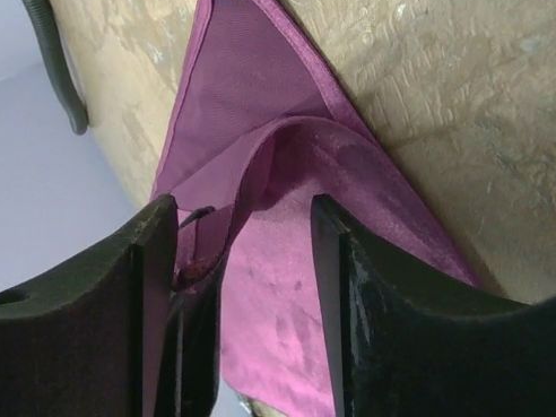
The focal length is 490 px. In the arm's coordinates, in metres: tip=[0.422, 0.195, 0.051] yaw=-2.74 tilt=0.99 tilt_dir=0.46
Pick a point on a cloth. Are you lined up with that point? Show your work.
Cloth: at (270, 145)
Where the gripper would land, going straight down: (325, 157)
Gap right in the picture ≈ -0.016 m
Gap up in the picture ≈ -0.005 m (measured in the arm's xy plane; from this camera angle, the point appears above the landing spot)
Picture right, in the arm's axes = (cos(yaw), sin(yaw)) = (cos(-2.74), sin(-2.74)) = (-0.920, -0.391)
Picture up, in the arm's axes = (-sin(yaw), cos(yaw)) = (0.391, -0.920)
Move = gap right × picture right + gap up × picture up = -0.016 × (-0.920, -0.391) + (-0.005) × (0.391, -0.920) = (0.013, 0.011) m
New position = tip + move = (0.422, 0.195) + (0.013, 0.011) = (0.435, 0.206) m
Distance to move = √(0.013² + 0.011²) = 0.017 m
Lined up (within 0.02 m)? 0.017 < 0.02, so yes
